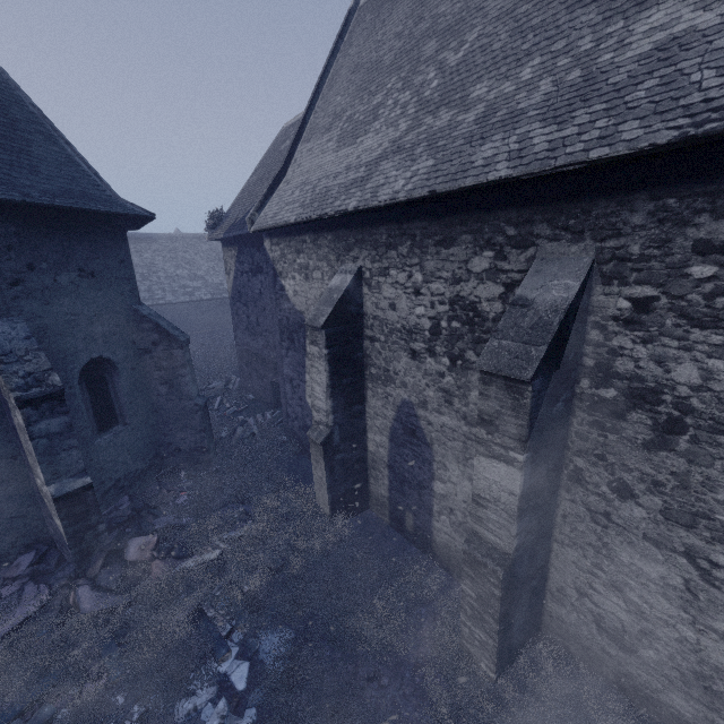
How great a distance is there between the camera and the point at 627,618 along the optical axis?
4.55 metres

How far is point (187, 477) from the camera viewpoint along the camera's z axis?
1033 cm

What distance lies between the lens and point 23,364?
6.34 metres

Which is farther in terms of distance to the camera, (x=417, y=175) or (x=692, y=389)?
(x=417, y=175)

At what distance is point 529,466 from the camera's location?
4211 mm

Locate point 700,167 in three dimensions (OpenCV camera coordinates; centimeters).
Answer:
(304, -174, 325)

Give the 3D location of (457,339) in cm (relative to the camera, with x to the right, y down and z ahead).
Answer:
(153, -35, 580)

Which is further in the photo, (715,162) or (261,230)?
(261,230)

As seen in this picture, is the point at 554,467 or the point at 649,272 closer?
the point at 649,272

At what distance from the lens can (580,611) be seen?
5.04 metres

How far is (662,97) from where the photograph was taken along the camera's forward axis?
10.6 ft

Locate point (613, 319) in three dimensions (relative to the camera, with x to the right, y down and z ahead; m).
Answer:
(2.80, -0.47, 4.02)

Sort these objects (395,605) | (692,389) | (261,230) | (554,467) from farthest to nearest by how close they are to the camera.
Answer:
(261,230)
(395,605)
(554,467)
(692,389)

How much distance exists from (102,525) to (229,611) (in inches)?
124

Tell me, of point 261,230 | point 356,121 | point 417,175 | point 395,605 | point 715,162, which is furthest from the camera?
point 261,230

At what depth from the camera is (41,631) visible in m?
6.06

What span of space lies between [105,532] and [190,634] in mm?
2942

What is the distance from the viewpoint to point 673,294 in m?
3.57

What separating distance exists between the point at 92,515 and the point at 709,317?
982cm

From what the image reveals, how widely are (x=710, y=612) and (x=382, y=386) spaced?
5.43 meters

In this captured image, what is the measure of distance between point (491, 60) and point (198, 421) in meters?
10.4

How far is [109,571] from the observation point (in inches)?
274

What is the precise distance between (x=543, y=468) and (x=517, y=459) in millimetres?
635
